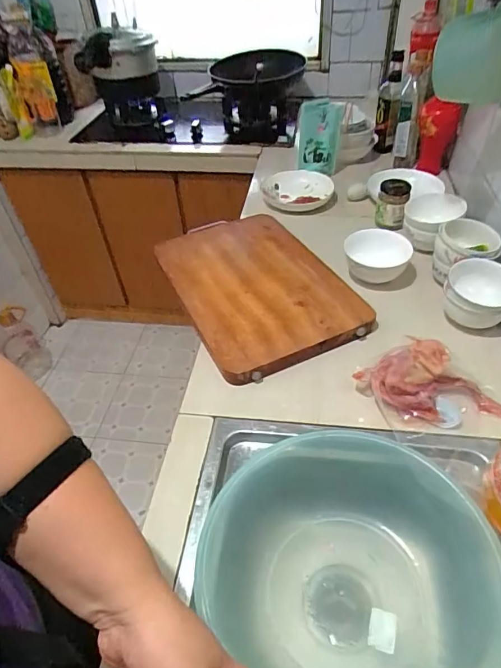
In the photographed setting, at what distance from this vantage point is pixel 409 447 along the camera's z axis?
1.935 ft

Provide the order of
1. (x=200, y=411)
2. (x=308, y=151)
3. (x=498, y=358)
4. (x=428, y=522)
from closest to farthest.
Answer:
1. (x=428, y=522)
2. (x=200, y=411)
3. (x=498, y=358)
4. (x=308, y=151)

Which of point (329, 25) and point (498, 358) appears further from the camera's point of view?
point (329, 25)

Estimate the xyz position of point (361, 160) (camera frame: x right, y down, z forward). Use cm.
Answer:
(31.7, -49.0, 126.0)

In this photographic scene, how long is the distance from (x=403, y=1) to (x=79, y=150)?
117.7 cm

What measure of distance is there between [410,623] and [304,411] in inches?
11.66

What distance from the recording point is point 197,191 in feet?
4.57

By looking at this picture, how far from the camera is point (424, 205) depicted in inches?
36.06

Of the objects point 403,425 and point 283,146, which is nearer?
point 403,425

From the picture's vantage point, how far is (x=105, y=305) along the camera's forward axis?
1.82m

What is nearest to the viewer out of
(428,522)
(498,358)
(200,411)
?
(428,522)

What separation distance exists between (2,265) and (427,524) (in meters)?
1.60

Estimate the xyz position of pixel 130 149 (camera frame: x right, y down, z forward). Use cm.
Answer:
(-35.7, -54.7, 133.8)

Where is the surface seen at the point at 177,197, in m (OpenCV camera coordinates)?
(-0.232, -0.434, 1.434)

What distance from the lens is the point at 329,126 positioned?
1.14 metres

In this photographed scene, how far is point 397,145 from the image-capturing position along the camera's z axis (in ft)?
3.91

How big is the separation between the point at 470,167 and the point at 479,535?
91.0 centimetres

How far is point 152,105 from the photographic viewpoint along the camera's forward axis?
4.642ft

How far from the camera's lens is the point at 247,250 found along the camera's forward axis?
0.90 m

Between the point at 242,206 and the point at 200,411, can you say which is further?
the point at 242,206

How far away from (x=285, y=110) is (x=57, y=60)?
732 mm

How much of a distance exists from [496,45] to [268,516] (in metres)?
0.76

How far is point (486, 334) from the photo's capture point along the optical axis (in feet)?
2.41
